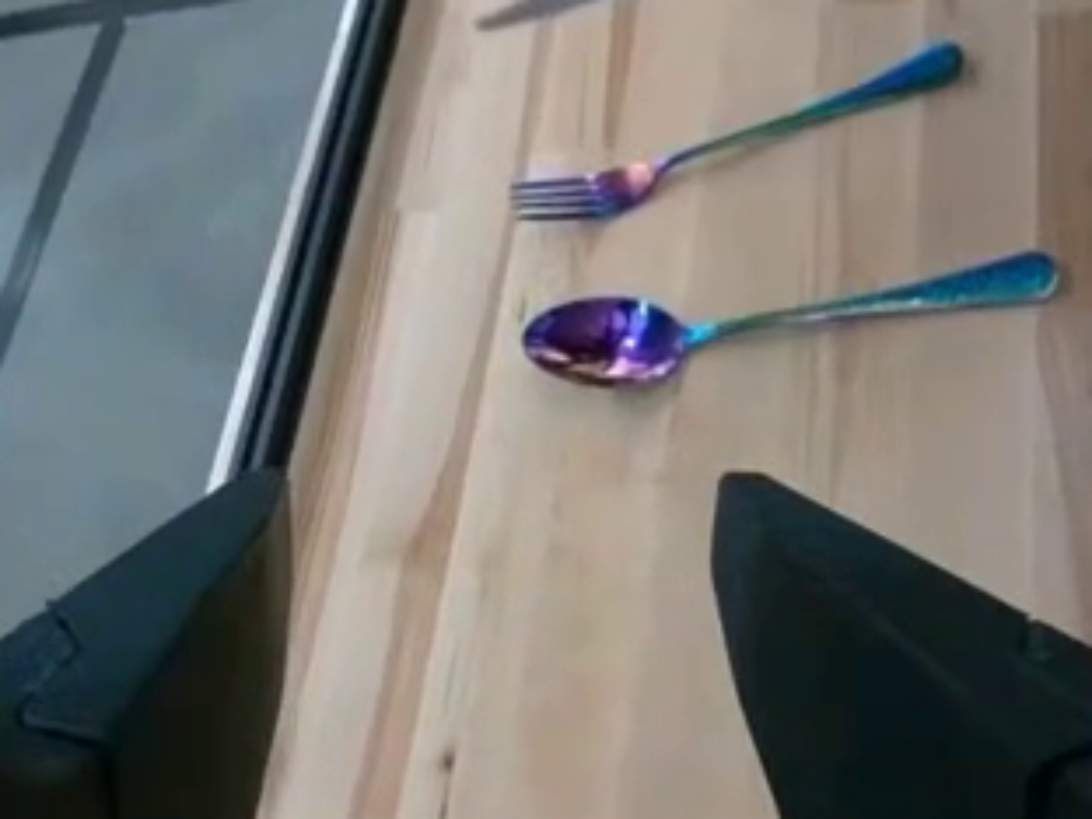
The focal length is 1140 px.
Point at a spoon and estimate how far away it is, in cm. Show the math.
Location: (607, 341)
Endpoints: (527, 350), (1053, 296)
Apparent size = √((1053 - 527)² + (350 - 296)²) = 529 px
Real size ≈ 20.1 cm
Distance = focal length × real size / apparent size = 1140 × 20.1 / 529 = 43.3 cm
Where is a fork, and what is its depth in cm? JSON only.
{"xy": [586, 197], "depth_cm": 53.0}
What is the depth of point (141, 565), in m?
0.08
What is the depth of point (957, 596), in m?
0.08
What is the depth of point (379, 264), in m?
0.57
